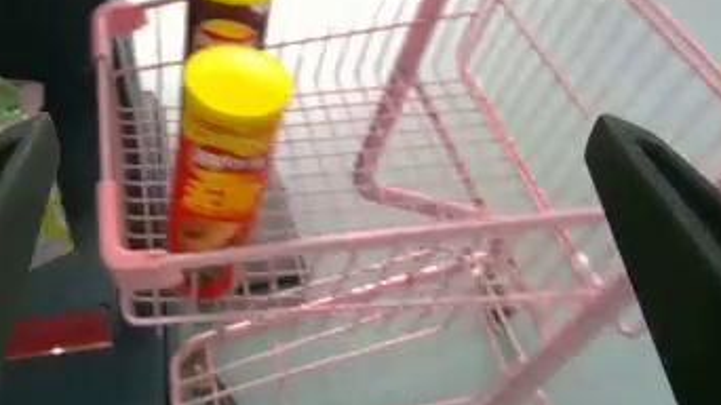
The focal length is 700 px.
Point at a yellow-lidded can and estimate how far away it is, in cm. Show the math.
Pixel: (237, 79)
Edge pixels: (179, 145), (271, 154)
Size in pixels = √((271 - 179)² + (154 - 145)²) = 92 px
Real size ≈ 5.9 cm
Distance from the camera = focal length · real size / size in pixels = 700 · 5.9 / 92 = 44.9 cm
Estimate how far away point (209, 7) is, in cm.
52.0
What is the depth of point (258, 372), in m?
1.158
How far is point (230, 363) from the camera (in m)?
1.160
